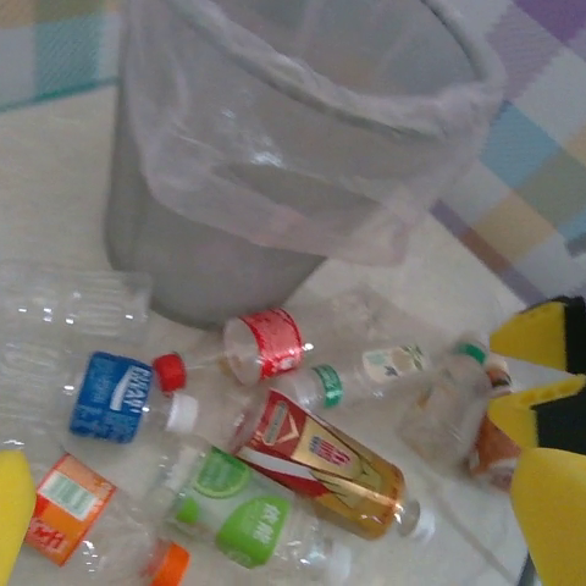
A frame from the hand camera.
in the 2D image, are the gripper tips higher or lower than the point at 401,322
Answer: In the 2D image, the gripper tips appear lower than the point at 401,322.
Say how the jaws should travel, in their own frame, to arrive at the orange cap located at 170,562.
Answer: Head 65 millimetres left, 226 millimetres down and 138 millimetres forward.
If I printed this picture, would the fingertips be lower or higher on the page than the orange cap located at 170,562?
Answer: In the picture, the fingertips appear higher than the orange cap located at 170,562.
